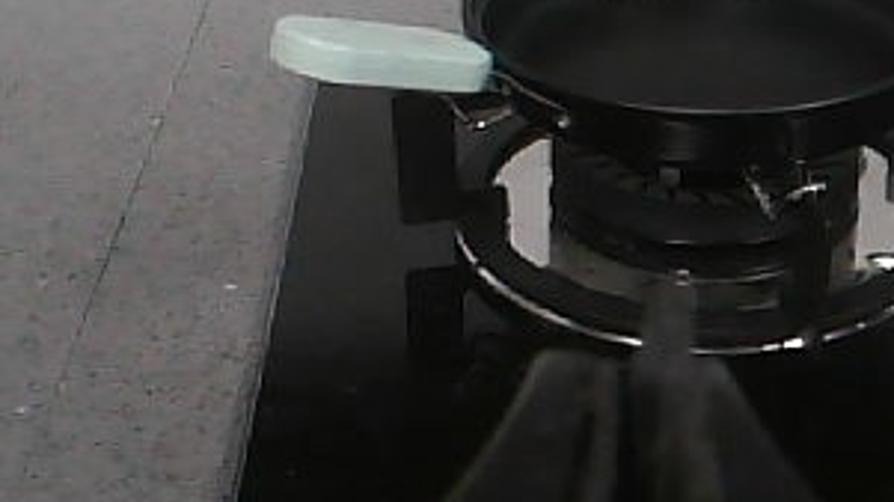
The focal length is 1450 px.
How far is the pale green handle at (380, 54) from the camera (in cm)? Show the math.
True size ≈ 6.4 cm
Endpoints: (271, 45), (490, 65)
Size in the image = √((490 − 271)² + (65 − 45)²) = 220 px
Distance from the camera = focal length × true size ÷ size in the image = 1450 × 6.4 ÷ 220 = 42.2 cm
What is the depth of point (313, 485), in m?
0.400
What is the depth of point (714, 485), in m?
0.095
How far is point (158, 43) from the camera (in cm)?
66.6
